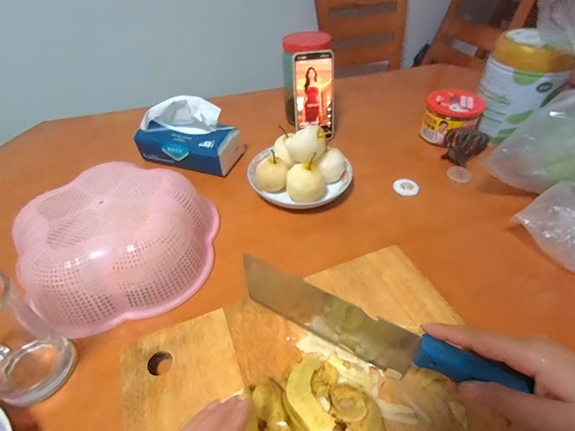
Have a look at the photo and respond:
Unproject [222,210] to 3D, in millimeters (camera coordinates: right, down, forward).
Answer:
(-105, -7, 526)

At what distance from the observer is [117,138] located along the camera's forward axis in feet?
2.30

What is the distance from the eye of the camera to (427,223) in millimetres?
498

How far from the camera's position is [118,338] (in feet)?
1.27

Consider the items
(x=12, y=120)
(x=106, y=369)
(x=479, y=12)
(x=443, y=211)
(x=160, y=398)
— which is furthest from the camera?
(x=479, y=12)

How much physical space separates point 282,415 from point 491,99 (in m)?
0.63

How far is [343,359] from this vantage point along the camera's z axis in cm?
32.9

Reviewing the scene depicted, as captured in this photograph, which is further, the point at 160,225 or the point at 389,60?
the point at 389,60

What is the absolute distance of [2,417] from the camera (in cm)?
28.6

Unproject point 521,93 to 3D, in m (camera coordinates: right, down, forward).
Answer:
(0.405, -0.211, 0.562)

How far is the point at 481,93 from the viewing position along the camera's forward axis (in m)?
0.62

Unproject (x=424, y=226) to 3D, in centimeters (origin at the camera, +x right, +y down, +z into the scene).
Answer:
(20.8, 1.6, 49.5)

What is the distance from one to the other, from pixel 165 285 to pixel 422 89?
2.512 ft

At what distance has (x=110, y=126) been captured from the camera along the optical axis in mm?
735

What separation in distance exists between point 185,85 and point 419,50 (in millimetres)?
1102

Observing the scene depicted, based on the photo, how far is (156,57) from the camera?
135.9 centimetres

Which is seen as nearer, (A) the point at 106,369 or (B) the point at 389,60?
(A) the point at 106,369

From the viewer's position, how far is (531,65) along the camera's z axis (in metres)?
0.54

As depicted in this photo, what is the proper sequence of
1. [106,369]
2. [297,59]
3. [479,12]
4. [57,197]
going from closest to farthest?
1. [106,369]
2. [57,197]
3. [297,59]
4. [479,12]

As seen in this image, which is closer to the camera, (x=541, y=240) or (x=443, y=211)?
(x=541, y=240)

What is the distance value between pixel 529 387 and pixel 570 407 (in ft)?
0.08

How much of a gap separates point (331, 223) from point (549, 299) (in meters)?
0.29

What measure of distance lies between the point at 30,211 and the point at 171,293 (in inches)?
7.86
